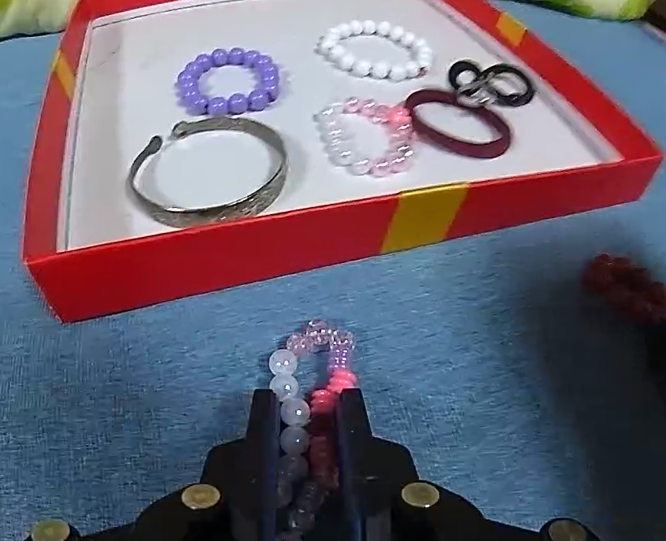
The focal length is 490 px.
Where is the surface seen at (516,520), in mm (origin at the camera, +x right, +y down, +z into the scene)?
(52, 68, 114)

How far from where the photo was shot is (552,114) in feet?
0.800

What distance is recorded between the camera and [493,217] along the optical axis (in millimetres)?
173

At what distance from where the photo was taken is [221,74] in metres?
0.234

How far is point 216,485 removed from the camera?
3.31 inches

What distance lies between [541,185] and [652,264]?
0.234ft

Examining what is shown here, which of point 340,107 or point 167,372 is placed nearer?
point 167,372

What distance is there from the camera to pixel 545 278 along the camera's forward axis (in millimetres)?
168

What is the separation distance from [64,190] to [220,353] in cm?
10.0

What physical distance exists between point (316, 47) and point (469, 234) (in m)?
0.154

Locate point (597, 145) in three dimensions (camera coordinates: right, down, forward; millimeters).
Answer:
(143, -67, 227)

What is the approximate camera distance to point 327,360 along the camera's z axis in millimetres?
140

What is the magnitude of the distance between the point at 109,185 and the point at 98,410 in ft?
0.316

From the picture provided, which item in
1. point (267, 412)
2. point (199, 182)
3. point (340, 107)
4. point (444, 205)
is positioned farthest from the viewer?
point (340, 107)

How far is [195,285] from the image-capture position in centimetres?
14.7

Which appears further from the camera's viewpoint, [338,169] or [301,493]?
[338,169]

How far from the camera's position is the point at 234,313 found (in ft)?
0.488

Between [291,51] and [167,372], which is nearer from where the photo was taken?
[167,372]

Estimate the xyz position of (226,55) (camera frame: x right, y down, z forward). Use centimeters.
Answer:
(-5.6, -11.5, 23.6)

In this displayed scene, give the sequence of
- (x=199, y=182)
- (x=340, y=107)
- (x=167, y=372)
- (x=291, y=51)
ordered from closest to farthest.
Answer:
(x=167, y=372) → (x=199, y=182) → (x=340, y=107) → (x=291, y=51)

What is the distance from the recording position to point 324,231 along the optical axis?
0.147 m

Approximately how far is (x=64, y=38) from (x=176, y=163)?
0.121 metres

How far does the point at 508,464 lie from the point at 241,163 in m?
0.147
